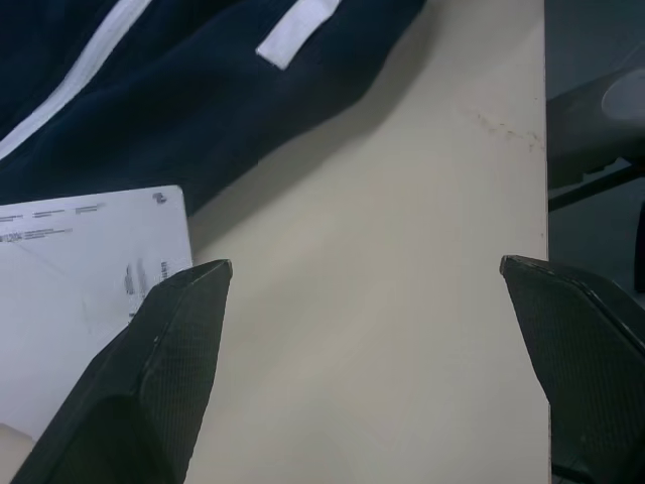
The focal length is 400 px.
(1) Give me the range from the camera to the spot at 589,387. Report lengths in mm. Reply in plain English.
Solution: Around 68 millimetres.
(2) Which has the lower depth value, the spot at 543,378 or the spot at 284,198? Reply in plain English.
Solution: The spot at 543,378, by the look of it.
(3) Determine whether the spot at 206,300 is positioned at a distance of less than 30 millimetres from the camera.
Solution: no
(4) Please give distance of the spot at 142,319 from the spot at 284,198. Report lengths in mm. Reply in plain English.
Solution: They're about 153 millimetres apart.
(5) How far does the spot at 588,464 lie from the point of view of this shot in mm? Reply in plain English.
Solution: Approximately 65 millimetres.
(6) What's the distance to the spot at 190,378 from the camera position in mm? Reply in plain English.
Solution: Approximately 72 millimetres.
(7) The spot at 588,464 to the spot at 543,378, how far in mm? Reply in plain English.
Solution: 17 millimetres
